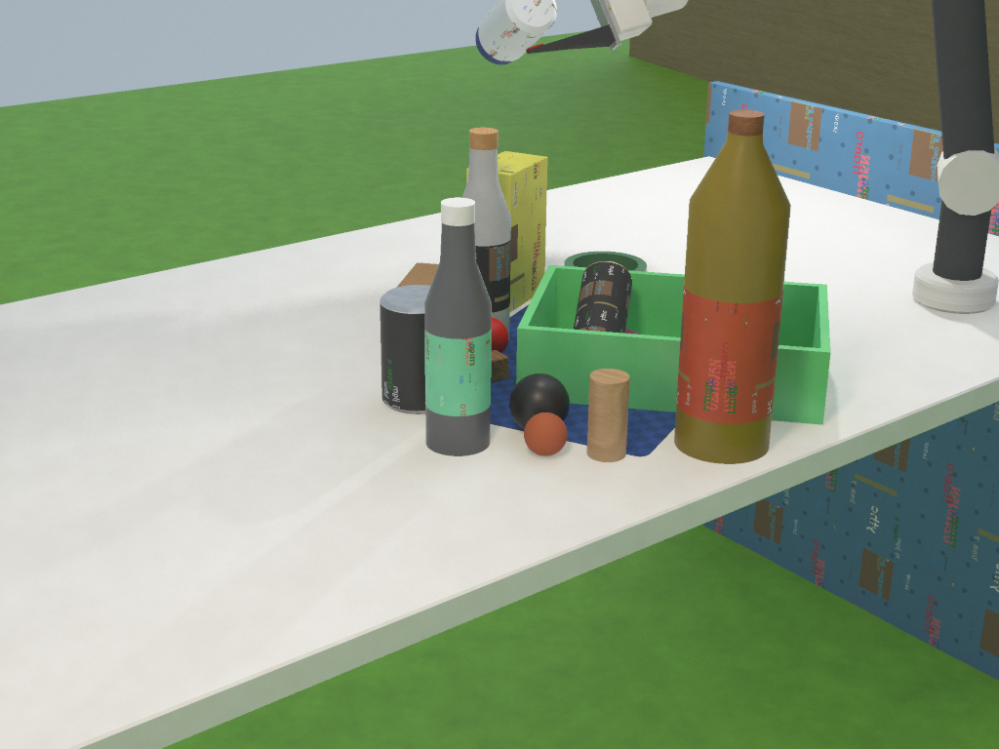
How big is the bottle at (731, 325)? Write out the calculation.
Actual size ≈ 31.7 cm
Edges: (723, 463), (746, 110)
Apparent size = √((746 − 723)² + (463 − 110)²) = 354 px
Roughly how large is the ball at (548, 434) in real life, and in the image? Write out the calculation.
Actual size ≈ 3.9 cm
Edges: (524, 434), (567, 434)
Apparent size = 567 − 524 = 43 px
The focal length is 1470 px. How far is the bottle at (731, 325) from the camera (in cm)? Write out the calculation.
Depth = focal length × actual size / apparent size = 1470 × 31.7 / 354 = 131.6 cm
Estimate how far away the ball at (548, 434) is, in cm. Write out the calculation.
Depth = focal length × actual size / apparent size = 1470 × 3.9 / 43 = 133.3 cm
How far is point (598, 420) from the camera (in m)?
1.316
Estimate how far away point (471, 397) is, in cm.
131.9
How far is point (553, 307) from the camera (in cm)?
161.3
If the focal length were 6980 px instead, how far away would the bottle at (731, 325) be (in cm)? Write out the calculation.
Depth = focal length × actual size / apparent size = 6980 × 31.7 / 354 = 625.0 cm
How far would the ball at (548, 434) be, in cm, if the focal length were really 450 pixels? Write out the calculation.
Depth = focal length × actual size / apparent size = 450 × 3.9 / 43 = 40.8 cm
